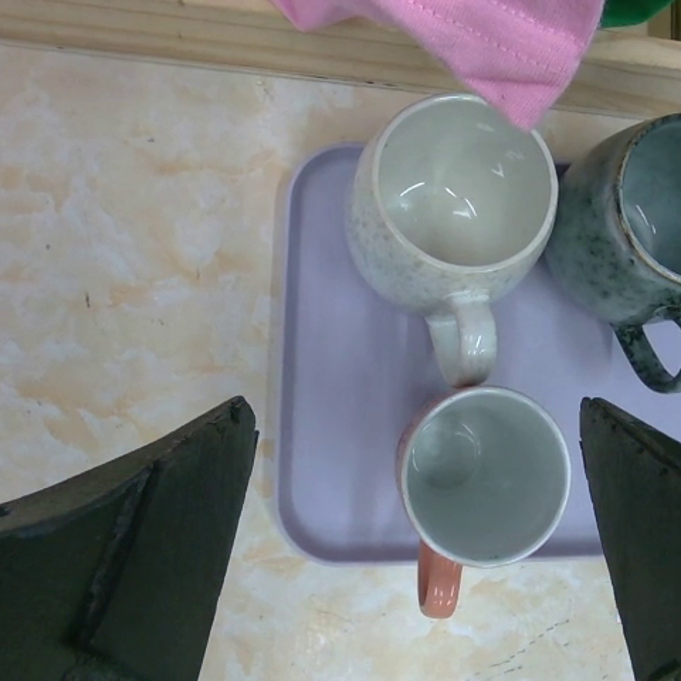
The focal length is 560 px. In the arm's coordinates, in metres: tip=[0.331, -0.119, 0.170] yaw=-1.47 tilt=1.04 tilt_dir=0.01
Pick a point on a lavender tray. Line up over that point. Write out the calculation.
Lavender tray: at (358, 375)
Where the gripper would land: (377, 422)
Error right in the image ≈ -0.011 m
Error up in the image ≈ 0.025 m
Image right, in the arm's axes = (cos(yaw), sin(yaw)) = (cos(-1.47), sin(-1.47)) = (0.101, -0.995)
Image up, in the arm's axes = (-sin(yaw), cos(yaw)) = (0.995, 0.101)
Move = error right × image right + error up × image up = -0.011 × (0.101, -0.995) + 0.025 × (0.995, 0.101) = (0.024, 0.013) m
Goal = tip + move = (0.331, -0.119) + (0.024, 0.013) = (0.355, -0.106) m
Length of the move = √(0.024² + 0.013²) = 0.027 m
Already lined up (within 0.02 m)? 0.027 ≥ 0.02, so no
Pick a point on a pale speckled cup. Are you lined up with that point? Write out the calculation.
Pale speckled cup: at (456, 187)
Where the gripper would land: (377, 422)
Error right in the image ≈ 0.040 m
Error up in the image ≈ 0.125 m
Image right, in the arm's axes = (cos(yaw), sin(yaw)) = (cos(-1.47), sin(-1.47)) = (0.101, -0.995)
Image up, in the arm's axes = (-sin(yaw), cos(yaw)) = (0.995, 0.101)
Move = error right × image right + error up × image up = 0.040 × (0.101, -0.995) + 0.125 × (0.995, 0.101) = (0.128, -0.027) m
Goal = tip + move = (0.331, -0.119) + (0.128, -0.027) = (0.459, -0.146) m
Length of the move = √(0.128² + (-0.027)²) = 0.131 m
Lined up (within 0.02 m)? 0.131 ≥ 0.02, so no
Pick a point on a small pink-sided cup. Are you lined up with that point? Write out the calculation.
Small pink-sided cup: at (484, 464)
Where the gripper would land: (377, 422)
Error right in the image ≈ 0.055 m
Error up in the image ≈ -0.022 m
Image right, in the arm's axes = (cos(yaw), sin(yaw)) = (cos(-1.47), sin(-1.47)) = (0.101, -0.995)
Image up, in the arm's axes = (-sin(yaw), cos(yaw)) = (0.995, 0.101)
Move = error right × image right + error up × image up = 0.055 × (0.101, -0.995) + (-0.022) × (0.995, 0.101) = (-0.016, -0.057) m
Goal = tip + move = (0.331, -0.119) + (-0.016, -0.057) = (0.315, -0.176) m
Length of the move = √((-0.016)² + (-0.057)²) = 0.059 m
Lined up (within 0.02 m)? 0.059 ≥ 0.02, so no
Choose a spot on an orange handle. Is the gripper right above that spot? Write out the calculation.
Orange handle: at (437, 573)
Where the gripper would land: (377, 422)
Error right in the image ≈ 0.021 m
Error up in the image ≈ -0.062 m
Image right, in the arm's axes = (cos(yaw), sin(yaw)) = (cos(-1.47), sin(-1.47)) = (0.101, -0.995)
Image up, in the arm's axes = (-sin(yaw), cos(yaw)) = (0.995, 0.101)
Move = error right × image right + error up × image up = 0.021 × (0.101, -0.995) + (-0.062) × (0.995, 0.101) = (-0.060, -0.027) m
Goal = tip + move = (0.331, -0.119) + (-0.060, -0.027) = (0.271, -0.146) m
Length of the move = √((-0.060)² + (-0.027)²) = 0.066 m
Lined up (within 0.02 m)? 0.066 ≥ 0.02, so no
